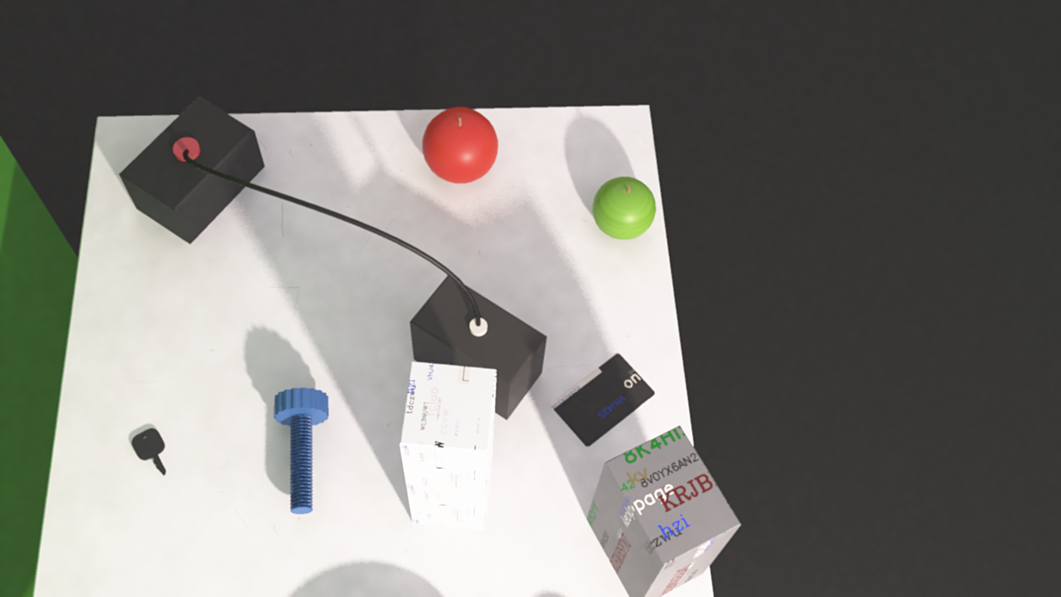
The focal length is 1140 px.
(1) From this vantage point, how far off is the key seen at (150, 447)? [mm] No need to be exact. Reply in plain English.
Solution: Approximately 1018 millimetres.
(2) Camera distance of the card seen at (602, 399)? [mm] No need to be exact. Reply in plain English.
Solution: Maybe 1062 millimetres.
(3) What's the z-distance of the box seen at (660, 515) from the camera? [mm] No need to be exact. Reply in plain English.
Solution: That's 853 millimetres.
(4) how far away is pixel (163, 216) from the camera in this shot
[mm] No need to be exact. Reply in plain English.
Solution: 1094 millimetres or so.
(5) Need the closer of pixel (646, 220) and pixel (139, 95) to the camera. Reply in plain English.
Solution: Pixel (646, 220) is closest.
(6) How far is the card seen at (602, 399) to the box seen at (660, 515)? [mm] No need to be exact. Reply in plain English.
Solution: Best guess: 222 millimetres.
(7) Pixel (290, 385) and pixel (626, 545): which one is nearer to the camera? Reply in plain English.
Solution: Pixel (626, 545) is in front.
